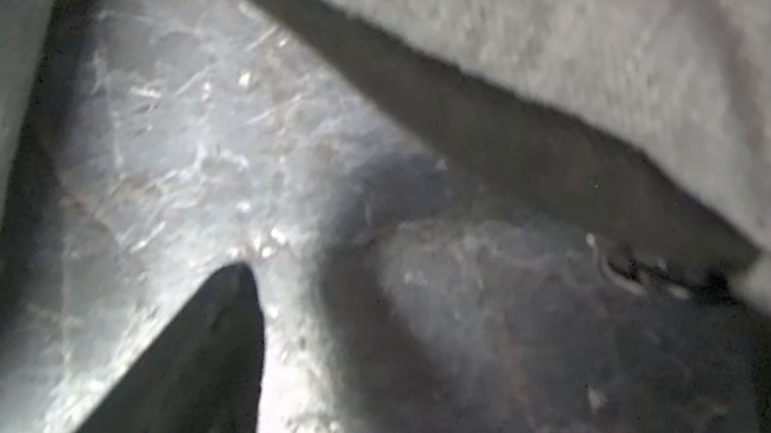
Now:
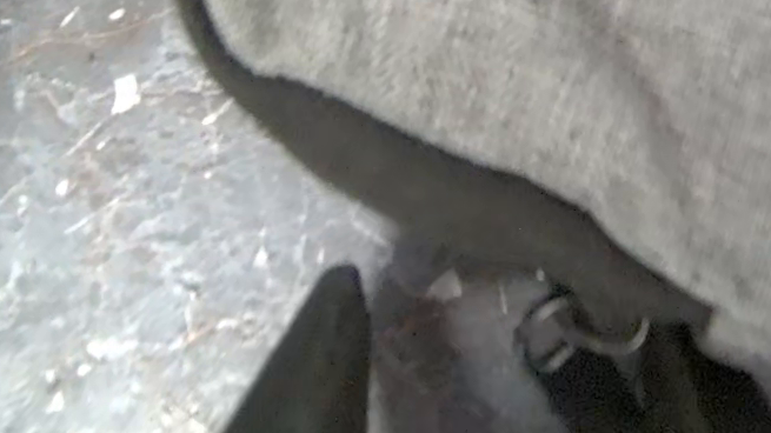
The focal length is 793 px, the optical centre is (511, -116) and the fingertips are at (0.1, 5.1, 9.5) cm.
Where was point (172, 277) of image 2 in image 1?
[354, 175]
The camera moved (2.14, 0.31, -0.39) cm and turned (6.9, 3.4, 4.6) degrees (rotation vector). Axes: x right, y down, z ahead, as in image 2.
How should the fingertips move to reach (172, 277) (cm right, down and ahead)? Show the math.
In image 1: (354, 175)
Lens distortion: small
With the camera's turn undone = (354, 175) rotated by (-6.9, -3.4, -4.6) degrees = (324, 308)
Shift in x = 324 - 172 = 152 px
Pixels from centre = 324 - 511 = -187 px
Depth = (focal length · move right - pixels from centre · move ahead) / shift = (793 · 2.14 - (-187) · (-0.39)) / 152 = (1697.02 - 72.93) / 152 = 1624.09 / 152 = 10.7 cm
Right of the camera ≈ -4.6 cm
Down from the camera ≈ 5.0 cm
Offset = (right, down, depth) - fingertips = (-4.6, 5.0, 10.7) - (0.1, 5.1, 9.5) = (-4.7, -0.1, 1.2) cm
Between the fingers? maybe
